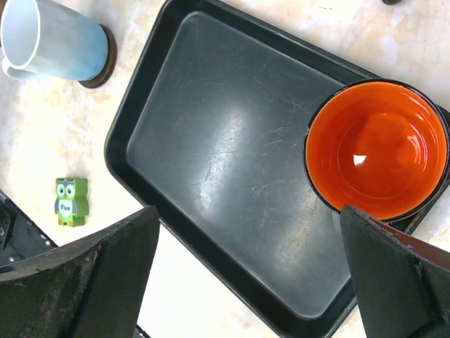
Query: If you push the white mug toward the centre of the photo, on which side of it are you, left or right?
Result: Left
Query: Quick one, camera's view: which side of the white mug is closer to the gripper, right or left?
Result: Right
